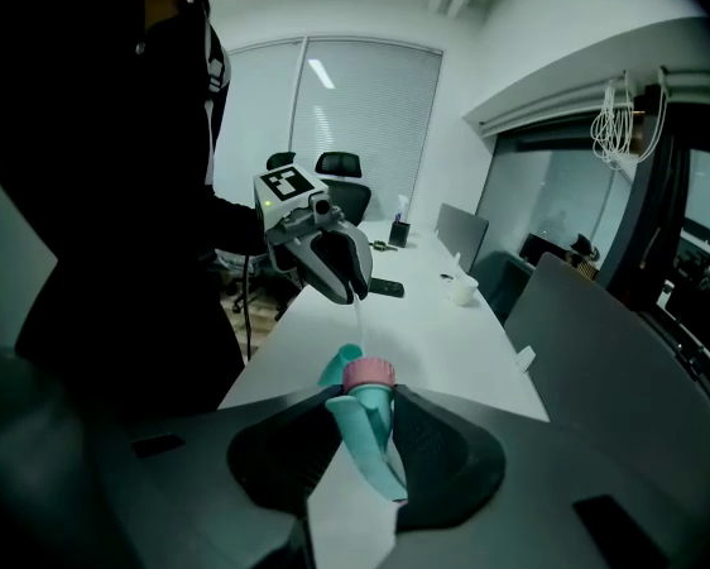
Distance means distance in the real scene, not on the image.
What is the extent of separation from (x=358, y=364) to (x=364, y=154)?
1769 millimetres

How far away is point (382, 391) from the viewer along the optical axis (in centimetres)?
9.6

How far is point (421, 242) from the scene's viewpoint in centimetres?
111.6

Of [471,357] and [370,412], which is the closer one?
[370,412]

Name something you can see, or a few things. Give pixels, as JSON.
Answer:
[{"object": "thin clear tube", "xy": [358, 309]}]

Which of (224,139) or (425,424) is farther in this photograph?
(224,139)

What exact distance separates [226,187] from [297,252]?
7.297ft

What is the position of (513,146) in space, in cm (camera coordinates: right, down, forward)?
(125.1, -114.1, 105.4)

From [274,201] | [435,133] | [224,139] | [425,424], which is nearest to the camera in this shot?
[425,424]

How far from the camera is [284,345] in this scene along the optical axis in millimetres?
350

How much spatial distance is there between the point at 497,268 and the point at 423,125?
1464mm

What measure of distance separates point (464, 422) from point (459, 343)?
420 mm

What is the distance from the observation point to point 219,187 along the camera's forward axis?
5.665 feet

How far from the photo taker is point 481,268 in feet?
5.37

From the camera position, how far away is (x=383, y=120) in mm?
1291

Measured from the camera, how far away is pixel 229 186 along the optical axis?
5.612 feet

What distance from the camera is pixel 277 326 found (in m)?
0.39

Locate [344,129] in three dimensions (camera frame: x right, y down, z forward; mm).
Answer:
(-108, -1306, 1371)
